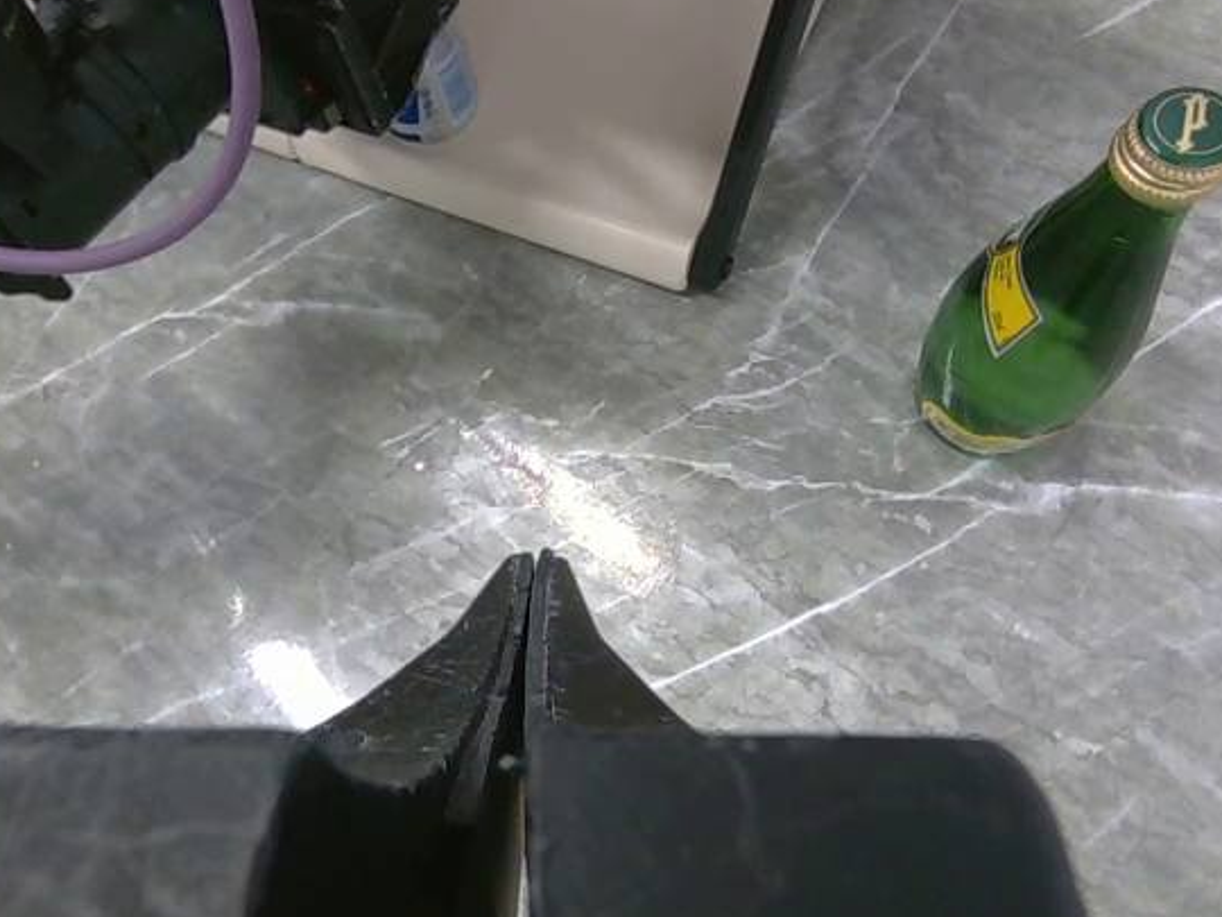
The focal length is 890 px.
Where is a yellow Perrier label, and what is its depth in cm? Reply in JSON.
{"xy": [1010, 311], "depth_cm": 29.7}
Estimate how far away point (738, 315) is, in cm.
43.0
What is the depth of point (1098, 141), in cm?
43.1
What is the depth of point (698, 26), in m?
0.454
